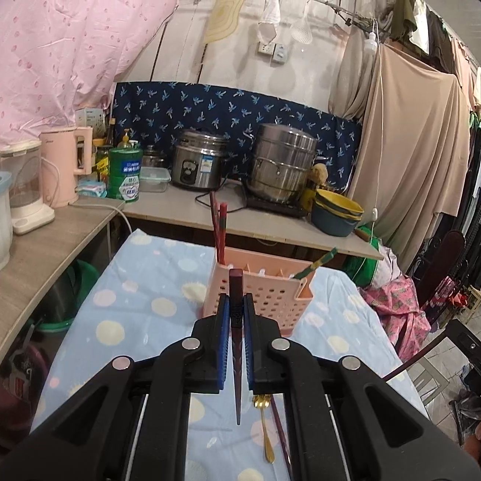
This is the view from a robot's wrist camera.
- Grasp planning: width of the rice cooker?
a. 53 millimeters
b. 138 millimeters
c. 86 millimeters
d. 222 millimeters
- d
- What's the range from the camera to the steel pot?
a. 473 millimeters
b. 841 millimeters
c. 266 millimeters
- b
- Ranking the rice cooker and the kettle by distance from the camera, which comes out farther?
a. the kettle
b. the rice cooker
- b
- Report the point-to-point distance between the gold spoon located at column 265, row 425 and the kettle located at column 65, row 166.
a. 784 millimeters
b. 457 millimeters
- a
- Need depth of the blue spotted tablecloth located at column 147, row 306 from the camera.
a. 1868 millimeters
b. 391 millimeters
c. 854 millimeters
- b
